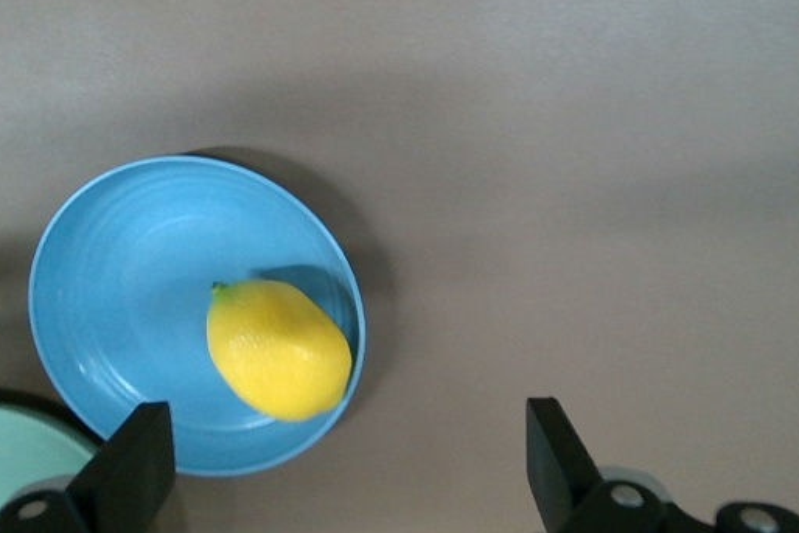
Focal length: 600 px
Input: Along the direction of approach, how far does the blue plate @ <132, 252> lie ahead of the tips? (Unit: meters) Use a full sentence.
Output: Moving straight along its axis, the tool tip reaches the level of the blue plate @ <132, 252> after 0.192 m.
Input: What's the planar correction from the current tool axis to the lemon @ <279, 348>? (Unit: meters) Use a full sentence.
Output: The in-plane displacement from the gripper axis to the lemon @ <279, 348> amounts to 0.044 m left and 0.036 m down.
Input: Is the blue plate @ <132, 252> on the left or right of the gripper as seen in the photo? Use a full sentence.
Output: Relative to the end effector, the blue plate @ <132, 252> falls on the left.
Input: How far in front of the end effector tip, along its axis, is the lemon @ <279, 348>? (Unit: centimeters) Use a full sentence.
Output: The lemon @ <279, 348> lies ahead of the gripper tips, along the gripper axis, by 13.3 cm.
